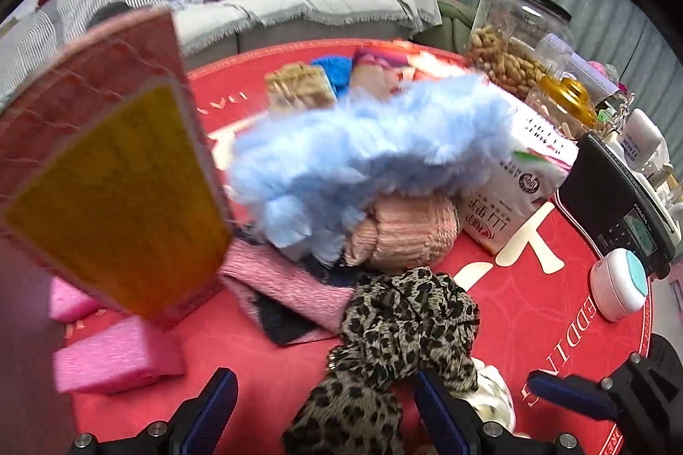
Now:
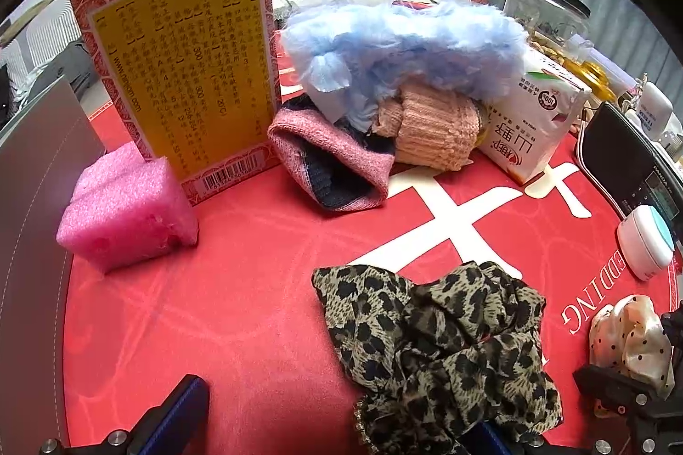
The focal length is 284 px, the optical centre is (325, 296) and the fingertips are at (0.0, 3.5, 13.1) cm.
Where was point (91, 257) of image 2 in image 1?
[91, 392]
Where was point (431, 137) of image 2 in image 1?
[407, 254]
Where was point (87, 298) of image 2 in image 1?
[95, 417]
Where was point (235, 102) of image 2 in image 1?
[188, 243]
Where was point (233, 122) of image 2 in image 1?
[192, 258]
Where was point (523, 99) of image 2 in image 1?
[502, 179]
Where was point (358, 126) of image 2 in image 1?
[323, 261]
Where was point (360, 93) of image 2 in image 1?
[324, 229]
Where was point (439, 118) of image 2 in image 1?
[416, 234]
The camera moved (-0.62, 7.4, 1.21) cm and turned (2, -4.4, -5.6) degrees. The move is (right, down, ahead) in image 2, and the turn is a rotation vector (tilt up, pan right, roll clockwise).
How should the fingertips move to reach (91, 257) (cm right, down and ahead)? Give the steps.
In image 1: (91, 392)
Lens distortion: too large to triangulate
Estimated depth ~ 12.1 cm
Right of the camera ~ -13.5 cm
Down from the camera ~ -2.3 cm
From the fingertips = (right, down, depth) - fingertips = (-13.5, -2.3, 12.1) - (0.0, 3.5, 13.1) = (-13.5, -5.8, -1.0) cm
Between the fingers? no
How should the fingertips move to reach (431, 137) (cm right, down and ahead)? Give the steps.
In image 1: (407, 254)
Lens distortion: too large to triangulate
Estimated depth ~ 13.1 cm
Right of the camera ~ 5.9 cm
Down from the camera ~ -8.8 cm
From the fingertips = (right, down, depth) - fingertips = (5.9, -8.8, 13.1) - (0.0, 3.5, 13.1) = (5.9, -12.3, 0.0) cm
Between the fingers? no
